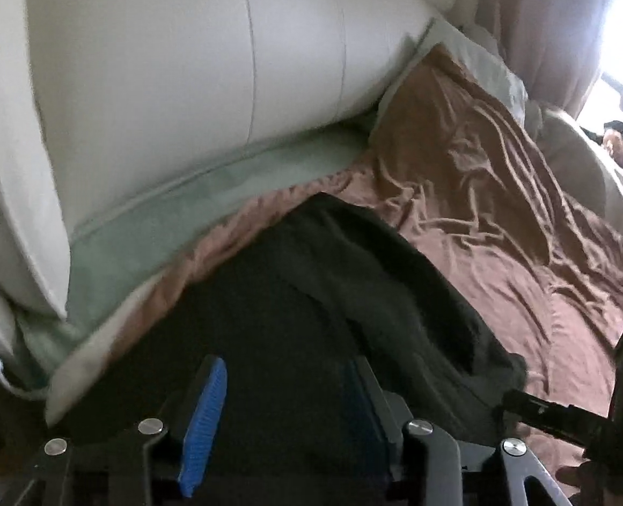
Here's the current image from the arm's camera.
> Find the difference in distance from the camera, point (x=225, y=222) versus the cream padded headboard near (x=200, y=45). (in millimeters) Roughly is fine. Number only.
91
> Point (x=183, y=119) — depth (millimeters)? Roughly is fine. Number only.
310
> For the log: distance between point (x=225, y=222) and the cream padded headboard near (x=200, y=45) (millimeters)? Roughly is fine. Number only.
202
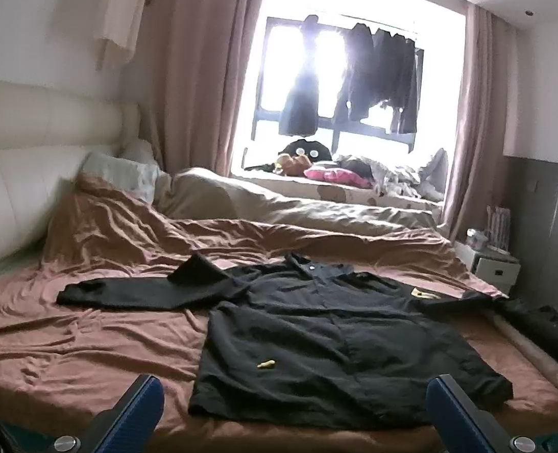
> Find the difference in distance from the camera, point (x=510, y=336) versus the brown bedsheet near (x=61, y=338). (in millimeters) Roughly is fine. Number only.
101
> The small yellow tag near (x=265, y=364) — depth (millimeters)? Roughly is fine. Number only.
468
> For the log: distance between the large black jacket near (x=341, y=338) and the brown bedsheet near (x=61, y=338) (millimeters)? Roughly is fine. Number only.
561
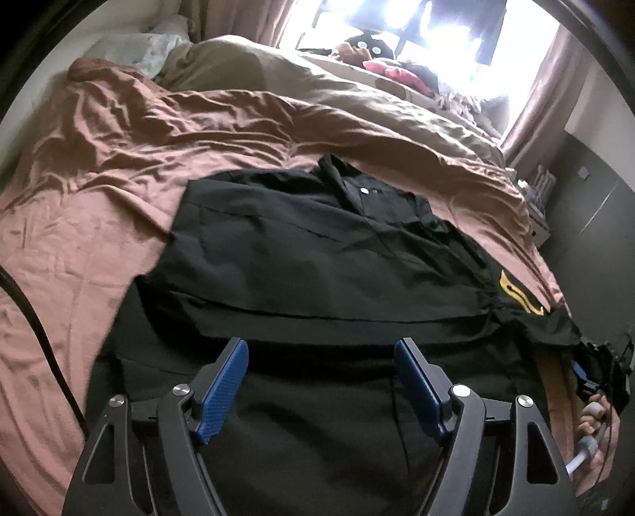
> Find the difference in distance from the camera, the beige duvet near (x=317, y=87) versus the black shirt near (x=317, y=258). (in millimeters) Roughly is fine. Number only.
383
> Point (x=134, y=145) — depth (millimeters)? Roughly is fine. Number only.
356
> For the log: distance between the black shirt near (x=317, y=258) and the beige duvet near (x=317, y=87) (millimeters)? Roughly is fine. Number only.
741
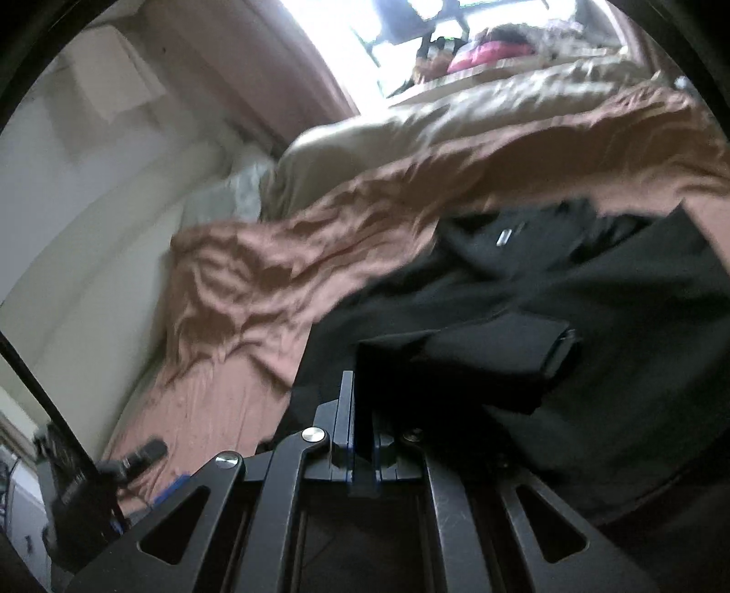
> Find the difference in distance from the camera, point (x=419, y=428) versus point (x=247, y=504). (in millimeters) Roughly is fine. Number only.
24
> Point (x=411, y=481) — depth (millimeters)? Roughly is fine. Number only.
65
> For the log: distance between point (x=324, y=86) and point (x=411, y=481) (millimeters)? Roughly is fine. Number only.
1401
